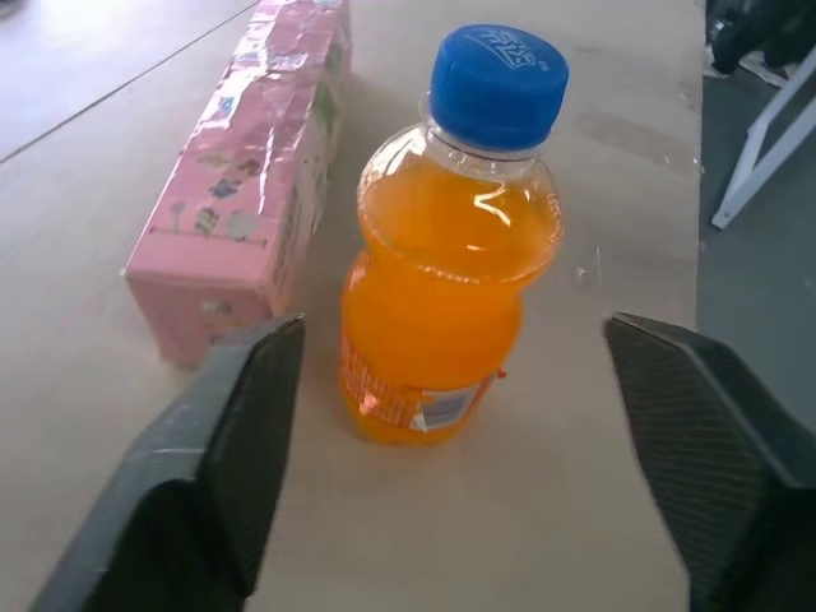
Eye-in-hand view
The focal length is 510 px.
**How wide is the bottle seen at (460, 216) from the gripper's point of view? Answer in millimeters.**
49 mm, roughly.

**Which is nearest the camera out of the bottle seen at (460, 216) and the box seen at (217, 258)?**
The bottle is nearer the lens.

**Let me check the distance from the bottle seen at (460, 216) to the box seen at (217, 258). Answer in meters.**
About 0.097 m apart.

